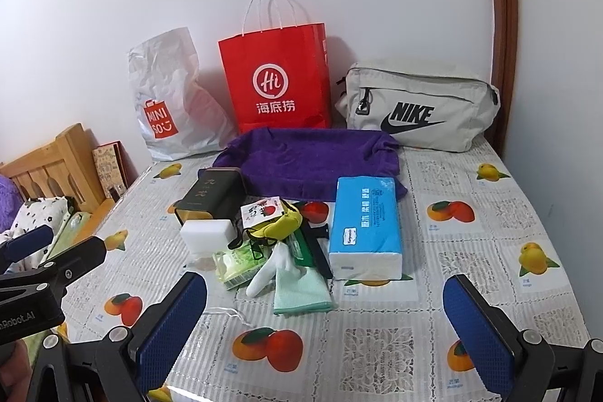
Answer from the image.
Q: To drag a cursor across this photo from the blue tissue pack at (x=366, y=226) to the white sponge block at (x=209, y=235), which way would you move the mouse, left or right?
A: Left.
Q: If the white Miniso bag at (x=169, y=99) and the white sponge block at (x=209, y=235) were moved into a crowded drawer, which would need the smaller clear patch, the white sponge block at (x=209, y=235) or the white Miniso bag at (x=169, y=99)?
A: The white sponge block.
